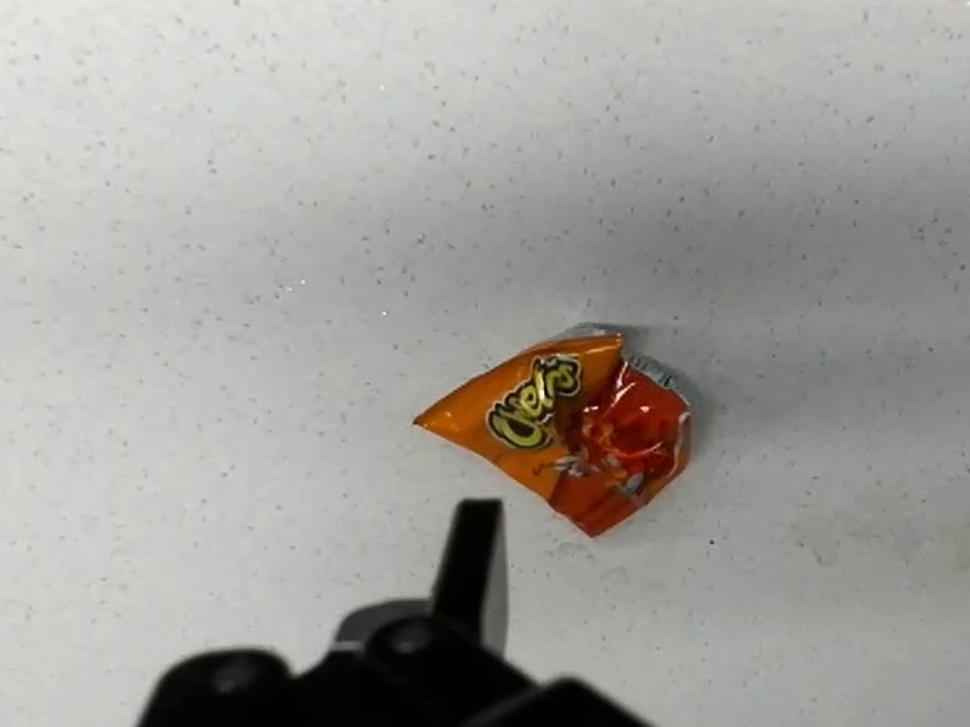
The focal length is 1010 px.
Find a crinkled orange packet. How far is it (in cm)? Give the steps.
Pixel: (573, 415)
Endpoints: (499, 366), (673, 478)
Size in pixels = sqrt((673 - 499)^2 + (478 - 366)^2) = 207 px
True size ≈ 10.6 cm
Distance = focal length * true size / size in pixels = 1010 * 10.6 / 207 = 51.7 cm
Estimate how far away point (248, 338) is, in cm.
50.3
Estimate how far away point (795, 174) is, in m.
0.49
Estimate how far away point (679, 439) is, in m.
0.50
